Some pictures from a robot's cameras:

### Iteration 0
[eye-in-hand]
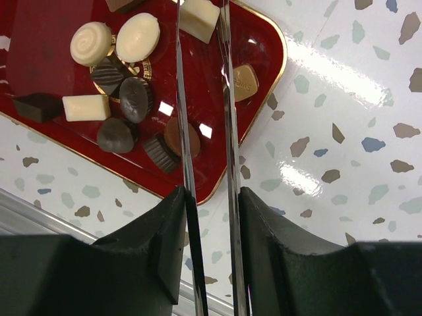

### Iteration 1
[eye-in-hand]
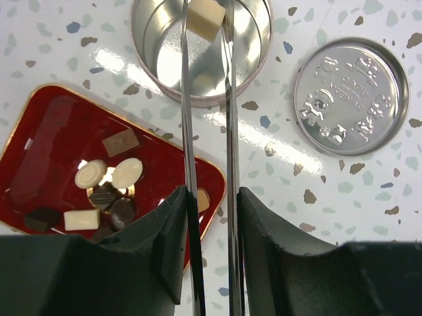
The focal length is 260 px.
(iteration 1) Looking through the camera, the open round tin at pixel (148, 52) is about 10.6 in away.
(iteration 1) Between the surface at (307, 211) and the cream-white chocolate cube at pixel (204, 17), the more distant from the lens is the surface at (307, 211).
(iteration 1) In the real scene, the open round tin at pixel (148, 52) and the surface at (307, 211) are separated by 10.2 in, point to point.
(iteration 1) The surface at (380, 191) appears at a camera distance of 12.7 in.
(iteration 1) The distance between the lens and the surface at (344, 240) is 12.8 in.
